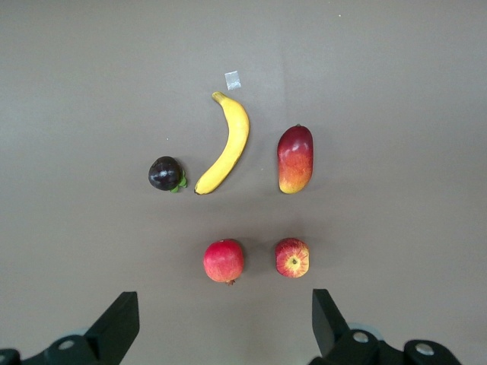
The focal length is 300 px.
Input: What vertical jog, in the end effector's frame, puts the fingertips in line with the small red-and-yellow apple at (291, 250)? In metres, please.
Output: 0.087 metres down.
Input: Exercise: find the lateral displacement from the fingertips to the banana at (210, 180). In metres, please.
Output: 0.055 metres to the left.
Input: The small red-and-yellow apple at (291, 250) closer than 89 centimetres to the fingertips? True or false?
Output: True.
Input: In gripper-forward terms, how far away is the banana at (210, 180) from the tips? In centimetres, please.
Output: 37.9 centimetres.
